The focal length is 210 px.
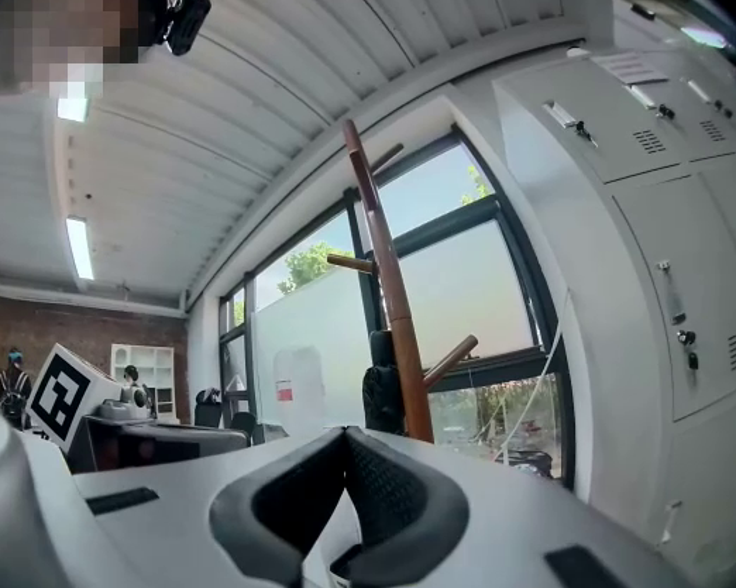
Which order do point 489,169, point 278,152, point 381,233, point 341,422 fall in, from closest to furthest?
point 381,233 < point 489,169 < point 341,422 < point 278,152

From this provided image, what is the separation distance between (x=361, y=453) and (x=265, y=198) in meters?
2.110

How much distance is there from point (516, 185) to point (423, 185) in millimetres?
778

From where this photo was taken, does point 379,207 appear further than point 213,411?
No

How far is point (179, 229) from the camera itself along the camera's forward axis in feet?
6.030

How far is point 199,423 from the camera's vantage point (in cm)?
156.3

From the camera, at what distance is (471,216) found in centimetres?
111.8

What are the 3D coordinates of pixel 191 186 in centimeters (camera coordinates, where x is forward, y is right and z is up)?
(147.2, -155.0, 101.9)

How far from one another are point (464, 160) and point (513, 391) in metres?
1.444

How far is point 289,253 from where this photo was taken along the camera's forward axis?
82.35 inches

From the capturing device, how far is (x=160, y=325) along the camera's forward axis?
2.665 meters

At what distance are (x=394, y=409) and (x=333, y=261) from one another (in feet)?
0.784

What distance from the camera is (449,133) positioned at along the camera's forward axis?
4.347 feet

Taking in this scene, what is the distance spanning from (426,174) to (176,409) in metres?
4.516

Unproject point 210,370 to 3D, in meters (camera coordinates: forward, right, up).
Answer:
(2.385, -2.188, -1.021)

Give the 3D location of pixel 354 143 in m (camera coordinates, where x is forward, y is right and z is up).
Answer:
(0.419, -0.024, 0.328)

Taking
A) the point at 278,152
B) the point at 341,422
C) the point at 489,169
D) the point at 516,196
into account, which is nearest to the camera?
the point at 516,196

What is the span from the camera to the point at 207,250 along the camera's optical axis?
2.305 metres

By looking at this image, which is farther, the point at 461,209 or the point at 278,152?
the point at 278,152

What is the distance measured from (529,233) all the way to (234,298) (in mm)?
3275

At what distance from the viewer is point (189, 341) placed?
285.5cm

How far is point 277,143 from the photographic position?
56.26 inches

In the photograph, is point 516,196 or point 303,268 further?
point 303,268
